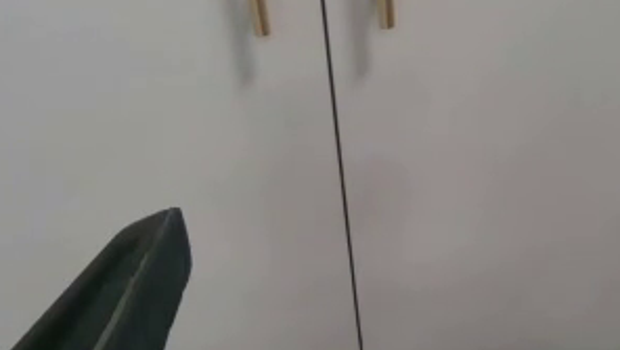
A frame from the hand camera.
1. What's the depth of the surface at 560,252 in this frame (centimeters)? No need to be exact. Leave out the unit.
59
2. The surface at 539,273 — depth (centimeters)? No need to be exact. Leave out the unit.
61
3. Of the surface at 466,346 and the surface at 311,149, which has the smaller depth?
surface at 311,149
4. Tell me if the surface at 59,89 is beyond 120 centimetres from the camera. Answer yes or no.
no
5. Give me the depth of the surface at 336,3. Report lengths in centimeters. No need to be exact. Leave out the unit.
47
6. Quick one: depth of the surface at 53,225 (centimeters)? No need to be exact. Leave out the unit.
57
7. how far is it the surface at 539,273 to the surface at 311,149
Report lengths in centimeters. No need to be exact. Leave out the unit.
25
